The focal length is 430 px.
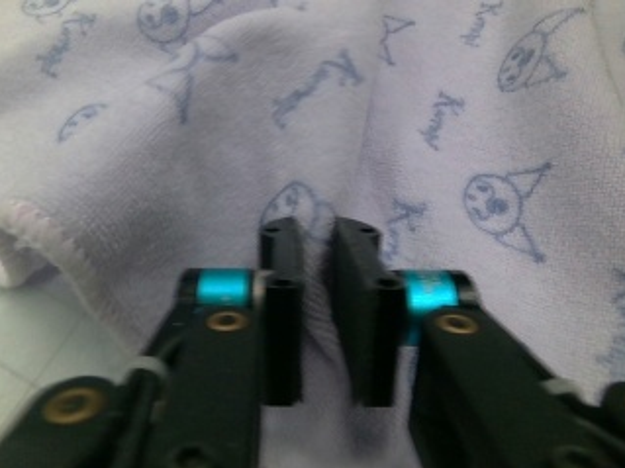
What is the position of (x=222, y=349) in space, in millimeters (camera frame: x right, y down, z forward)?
(-14, 18, 64)

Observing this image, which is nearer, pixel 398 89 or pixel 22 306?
pixel 22 306

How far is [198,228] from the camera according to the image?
10.3cm

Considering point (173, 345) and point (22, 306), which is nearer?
point (173, 345)

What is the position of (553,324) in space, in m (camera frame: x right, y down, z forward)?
(0.054, 0.020, 0.101)

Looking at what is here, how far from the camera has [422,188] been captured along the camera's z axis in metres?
0.124

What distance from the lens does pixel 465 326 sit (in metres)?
0.074

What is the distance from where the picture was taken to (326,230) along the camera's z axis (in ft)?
0.348

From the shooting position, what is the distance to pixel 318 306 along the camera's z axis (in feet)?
0.315

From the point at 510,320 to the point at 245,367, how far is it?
2.69 inches

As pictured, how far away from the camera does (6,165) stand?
0.369 feet

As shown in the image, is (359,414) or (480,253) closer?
(359,414)

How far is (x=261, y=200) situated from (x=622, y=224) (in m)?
0.087

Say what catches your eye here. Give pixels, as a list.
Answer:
- stitched hem (26, 230)

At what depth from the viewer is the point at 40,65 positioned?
0.451 feet

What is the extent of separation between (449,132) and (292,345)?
92mm

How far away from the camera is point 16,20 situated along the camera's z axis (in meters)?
0.151
